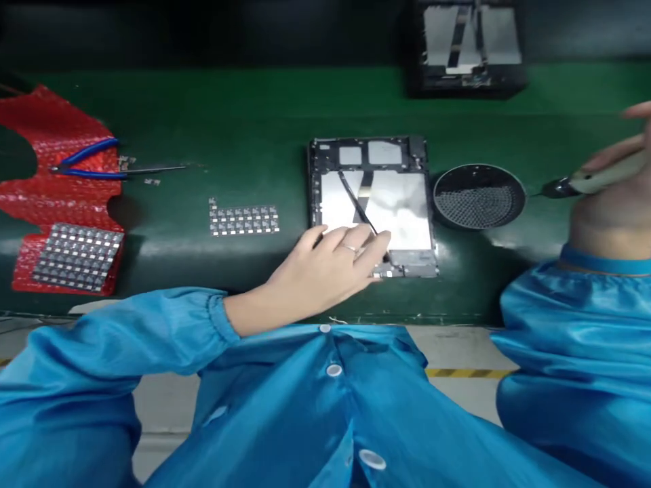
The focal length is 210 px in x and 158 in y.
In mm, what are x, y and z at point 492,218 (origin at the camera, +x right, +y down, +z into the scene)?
(217, -45, 329)

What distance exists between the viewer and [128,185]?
26.4cm

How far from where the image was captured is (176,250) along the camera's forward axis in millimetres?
266

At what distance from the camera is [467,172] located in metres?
0.321

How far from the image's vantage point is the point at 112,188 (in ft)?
0.822

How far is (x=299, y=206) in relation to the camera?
294 mm

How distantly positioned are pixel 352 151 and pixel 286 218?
148 mm

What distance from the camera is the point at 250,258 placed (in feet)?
0.905

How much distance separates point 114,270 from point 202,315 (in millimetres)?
191

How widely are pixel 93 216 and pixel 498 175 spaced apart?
1.768ft

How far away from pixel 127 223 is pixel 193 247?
0.114m

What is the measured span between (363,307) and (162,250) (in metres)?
0.297

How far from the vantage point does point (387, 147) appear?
0.976ft

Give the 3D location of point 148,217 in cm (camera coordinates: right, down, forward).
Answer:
(-25.6, -5.0, 26.4)

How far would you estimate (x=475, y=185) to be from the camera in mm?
325

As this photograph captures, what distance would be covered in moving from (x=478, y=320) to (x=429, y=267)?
129 mm

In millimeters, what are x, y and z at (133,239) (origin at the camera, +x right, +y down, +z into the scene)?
(-278, -9, 262)

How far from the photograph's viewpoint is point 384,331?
0.457m
